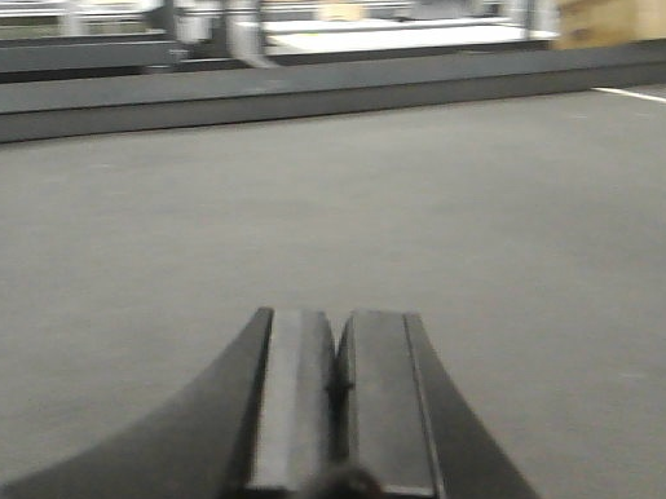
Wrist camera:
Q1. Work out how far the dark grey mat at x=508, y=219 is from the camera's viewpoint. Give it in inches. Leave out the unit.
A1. 24.2

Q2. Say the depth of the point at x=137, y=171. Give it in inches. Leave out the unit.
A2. 30.1

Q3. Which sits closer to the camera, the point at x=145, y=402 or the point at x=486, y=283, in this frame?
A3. point at x=145, y=402

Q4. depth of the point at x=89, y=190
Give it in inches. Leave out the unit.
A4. 27.7

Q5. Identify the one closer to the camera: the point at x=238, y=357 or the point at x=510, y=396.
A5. point at x=238, y=357

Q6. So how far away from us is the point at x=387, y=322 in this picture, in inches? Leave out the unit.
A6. 4.5

